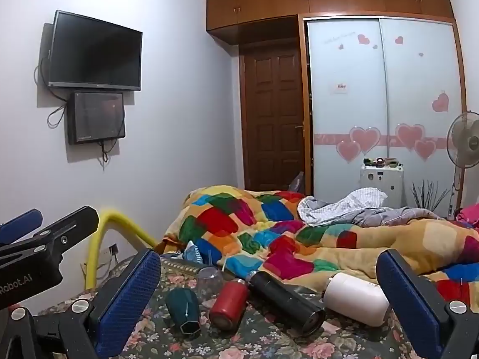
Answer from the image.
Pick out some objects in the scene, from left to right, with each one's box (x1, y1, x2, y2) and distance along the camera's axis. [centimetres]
black television: [46, 10, 142, 91], 105.6 cm
clear plastic cup: [196, 267, 225, 303], 53.9 cm
red bottle: [209, 279, 249, 331], 45.0 cm
brown wooden door: [240, 42, 304, 191], 304.3 cm
white bottle: [323, 273, 389, 327], 42.3 cm

